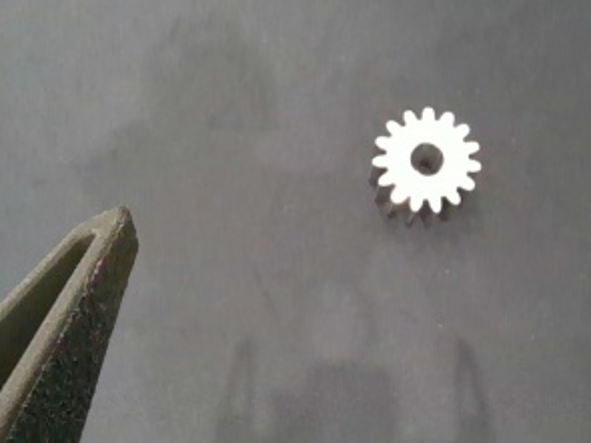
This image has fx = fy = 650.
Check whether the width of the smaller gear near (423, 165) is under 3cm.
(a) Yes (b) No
(b) No
